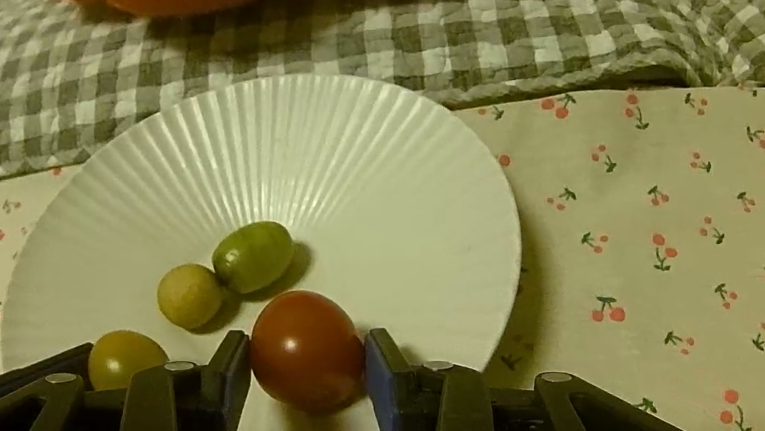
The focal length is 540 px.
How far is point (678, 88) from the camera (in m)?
0.230
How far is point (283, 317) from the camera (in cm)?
13.7
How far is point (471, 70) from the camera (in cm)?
26.5
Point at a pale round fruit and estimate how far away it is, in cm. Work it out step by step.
Location: (189, 294)
Opposite edges: (160, 279), (218, 311)
Size in pixels = sqrt((218 - 160)^2 + (311 - 279)^2) = 66 px
Real size: about 2.7 cm
Depth = focal length * real size / size in pixels = 540 * 2.7 / 66 = 22.1 cm
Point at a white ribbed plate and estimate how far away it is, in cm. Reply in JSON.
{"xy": [277, 118], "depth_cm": 26.1}
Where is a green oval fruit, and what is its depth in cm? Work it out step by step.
Location: (252, 255)
Opposite edges: (225, 284), (286, 229)
Size in pixels = sqrt((286 - 225)^2 + (284 - 229)^2) = 82 px
Real size: about 3.3 cm
Depth = focal length * real size / size in pixels = 540 * 3.3 / 82 = 21.7 cm
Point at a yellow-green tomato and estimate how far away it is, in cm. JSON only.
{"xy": [126, 357], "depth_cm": 15.4}
